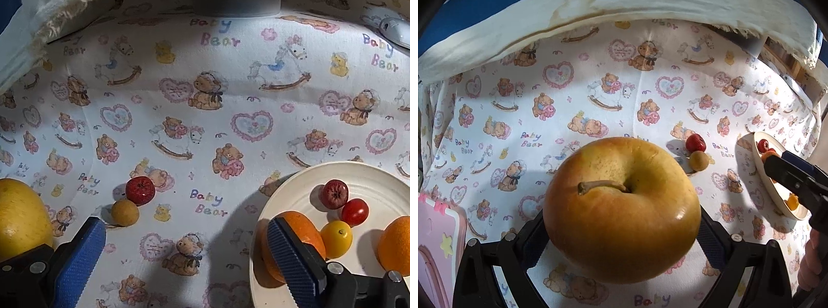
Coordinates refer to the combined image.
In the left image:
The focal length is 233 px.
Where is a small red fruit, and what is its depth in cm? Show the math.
Position in the image: (140, 190)
Endpoints: (125, 196), (154, 185)
Apparent size = sqrt((154 - 125)^2 + (196 - 185)^2) = 31 px
Real size ≈ 2.8 cm
Depth = focal length * real size / apparent size = 233 * 2.8 / 31 = 21.0 cm
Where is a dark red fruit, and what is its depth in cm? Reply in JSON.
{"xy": [333, 194], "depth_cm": 16.6}
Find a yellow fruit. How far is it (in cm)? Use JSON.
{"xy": [336, 237], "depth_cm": 13.0}
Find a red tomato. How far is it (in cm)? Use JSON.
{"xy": [354, 210], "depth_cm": 15.1}
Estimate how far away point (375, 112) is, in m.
0.15
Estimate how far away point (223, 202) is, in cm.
20.4
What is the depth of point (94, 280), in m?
0.16
